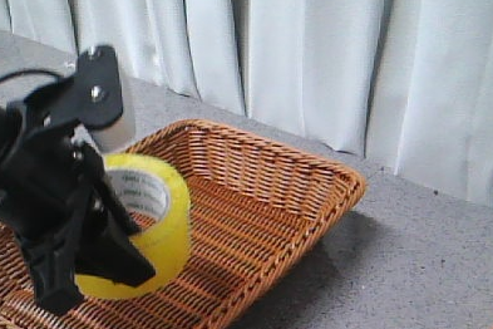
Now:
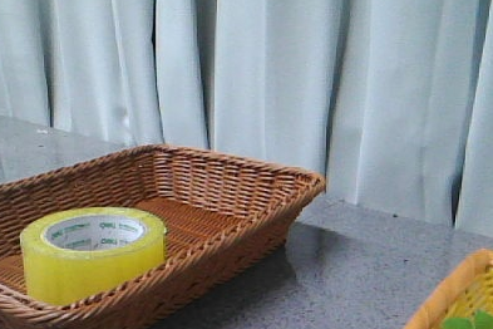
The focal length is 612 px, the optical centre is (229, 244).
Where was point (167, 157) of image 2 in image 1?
[202, 134]
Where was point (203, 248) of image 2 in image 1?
[243, 296]
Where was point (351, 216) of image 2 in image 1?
[390, 194]
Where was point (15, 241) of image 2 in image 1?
hidden
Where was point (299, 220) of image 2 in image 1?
hidden
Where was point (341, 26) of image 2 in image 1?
out of view
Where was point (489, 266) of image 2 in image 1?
out of view
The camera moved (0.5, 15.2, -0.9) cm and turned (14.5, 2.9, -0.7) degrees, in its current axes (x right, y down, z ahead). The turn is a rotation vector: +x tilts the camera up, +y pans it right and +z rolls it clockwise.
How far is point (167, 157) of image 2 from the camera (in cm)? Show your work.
Same point in image 1: (202, 134)
Lens distortion: small
Without the rotation = (202, 134) rotated by (-14.5, -2.9, 0.7) degrees = (172, 290)
Disparity in y = 290 - 157 = 133 px
Pixels from centre = 290 - 244 = 46 px
Depth = (focal length · move down - pixels from centre · move ahead) / disparity = (612 · 15.2 - 46 · (-0.9)) / 133 = (9302.4 - (-41.4)) / 133 = 9343.8 / 133 = 70.3 cm
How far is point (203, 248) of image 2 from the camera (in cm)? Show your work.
Same point in image 1: (243, 296)
Lens distortion: small
Without the rotation = (243, 296) rotated by (-14.5, -2.9, 0.7) degrees = (210, 459)
Disparity in y = 459 - 248 = 211 px
Pixels from centre = 459 - 244 = 215 px
Depth = (focal length · move down - pixels from centre · move ahead) / disparity = (612 · 15.2 - 215 · (-0.9)) / 211 = (9302.4 - (-193.5)) / 211 = 9495.9 / 211 = 45.0 cm
